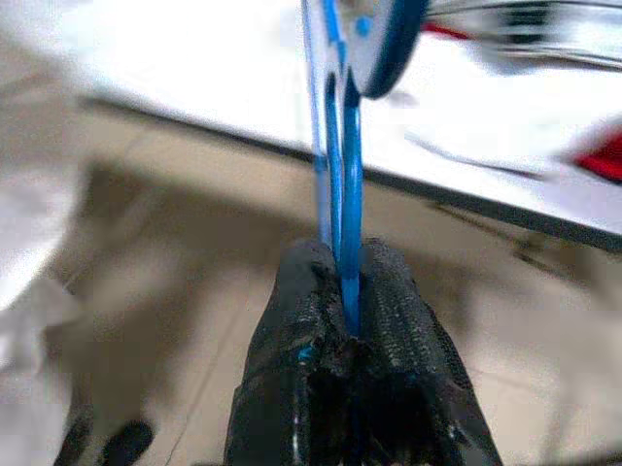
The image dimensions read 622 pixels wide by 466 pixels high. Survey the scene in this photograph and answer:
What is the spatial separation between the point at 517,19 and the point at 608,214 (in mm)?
136

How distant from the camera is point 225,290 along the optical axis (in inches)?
38.02

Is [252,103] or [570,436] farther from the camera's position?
[570,436]

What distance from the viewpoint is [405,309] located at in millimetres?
67

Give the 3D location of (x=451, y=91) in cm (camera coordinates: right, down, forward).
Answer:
(9.7, -9.5, 26.7)

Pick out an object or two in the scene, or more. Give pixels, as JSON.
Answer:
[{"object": "blue hanger", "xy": [334, 184]}]

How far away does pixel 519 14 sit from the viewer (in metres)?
0.25

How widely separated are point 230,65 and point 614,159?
27.7cm

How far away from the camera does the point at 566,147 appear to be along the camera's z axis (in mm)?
240

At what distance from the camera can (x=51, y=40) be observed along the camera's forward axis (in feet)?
0.96

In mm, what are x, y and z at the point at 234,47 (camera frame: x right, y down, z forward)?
(-60, -151, 321)

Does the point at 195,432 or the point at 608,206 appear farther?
the point at 195,432

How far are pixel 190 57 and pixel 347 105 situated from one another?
276 millimetres

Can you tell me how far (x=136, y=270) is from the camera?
97.1cm

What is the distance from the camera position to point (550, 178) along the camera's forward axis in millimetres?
260

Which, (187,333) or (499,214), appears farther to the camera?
(187,333)

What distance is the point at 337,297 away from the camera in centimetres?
7.0
